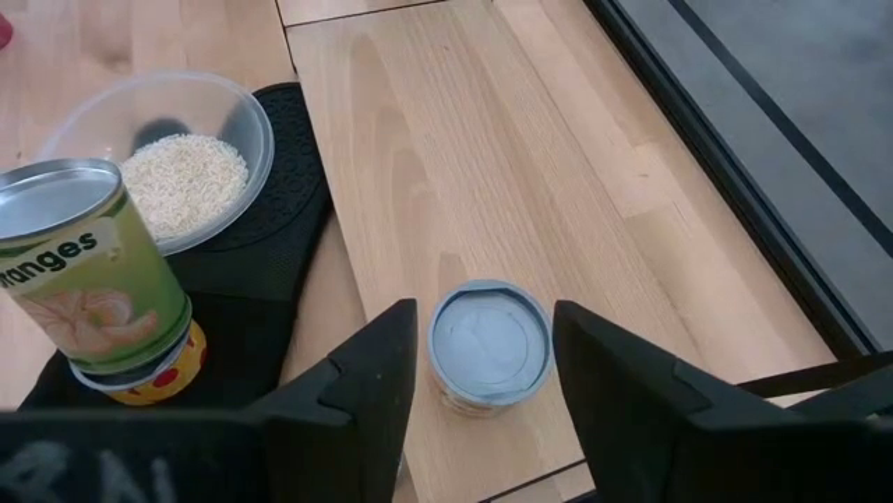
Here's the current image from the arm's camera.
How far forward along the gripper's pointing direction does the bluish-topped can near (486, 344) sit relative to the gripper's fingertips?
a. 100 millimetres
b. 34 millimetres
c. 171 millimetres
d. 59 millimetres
a. 100 millimetres
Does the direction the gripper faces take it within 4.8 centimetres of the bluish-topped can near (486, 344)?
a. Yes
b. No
b. No
